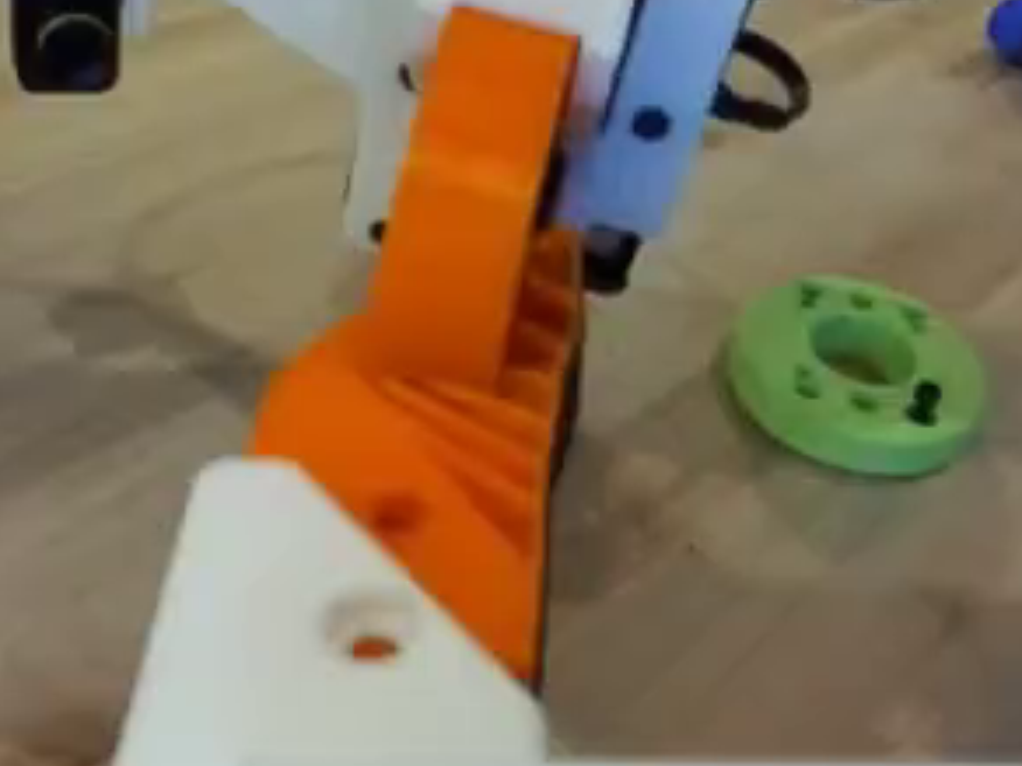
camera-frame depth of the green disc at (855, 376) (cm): 46
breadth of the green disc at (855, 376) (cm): 9
